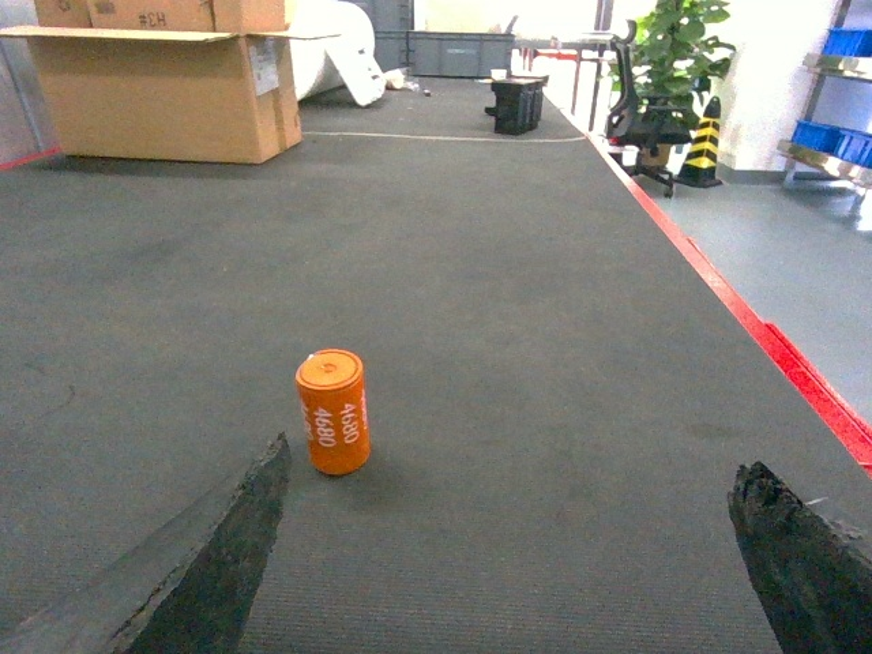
Set the gripper width for the orange cap at (331, 412): how wide is it? Measure in cm. Format: JSON
=> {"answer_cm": 4.2}
So how long's the orange cap at (331, 412)? Measure in cm. Format: JSON
=> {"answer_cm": 9.2}
